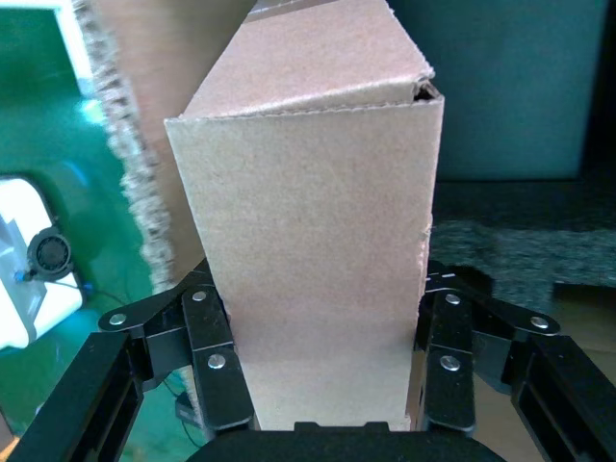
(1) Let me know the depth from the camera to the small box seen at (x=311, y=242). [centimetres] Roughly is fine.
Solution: approximately 11 cm
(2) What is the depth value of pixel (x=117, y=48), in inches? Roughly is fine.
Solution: approximately 8 in
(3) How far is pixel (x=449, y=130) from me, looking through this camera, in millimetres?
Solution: approximately 374 mm
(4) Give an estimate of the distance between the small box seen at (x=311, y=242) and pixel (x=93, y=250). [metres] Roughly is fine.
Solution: approximately 1.73 m
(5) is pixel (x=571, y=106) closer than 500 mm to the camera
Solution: yes
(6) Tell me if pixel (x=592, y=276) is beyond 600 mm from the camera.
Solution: no
